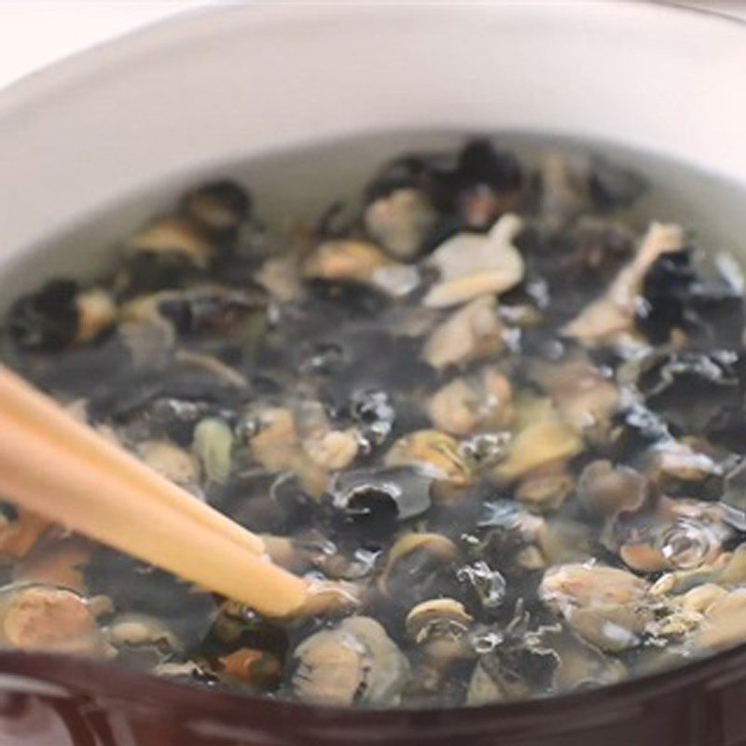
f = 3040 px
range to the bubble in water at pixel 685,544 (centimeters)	62
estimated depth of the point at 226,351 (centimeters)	68
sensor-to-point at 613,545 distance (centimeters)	62
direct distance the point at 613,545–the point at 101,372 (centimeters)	13
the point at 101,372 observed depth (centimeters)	68
